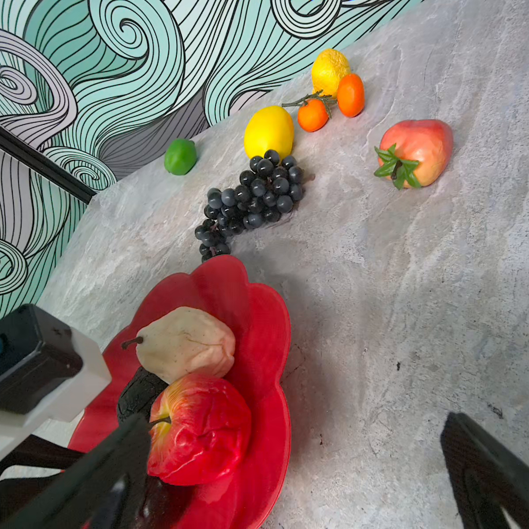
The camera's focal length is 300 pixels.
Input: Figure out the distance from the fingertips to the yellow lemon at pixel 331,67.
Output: Looks like 0.405 m.
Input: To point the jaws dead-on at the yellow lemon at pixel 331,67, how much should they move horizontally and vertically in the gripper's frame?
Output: Move 0.048 m right and 0.126 m up.
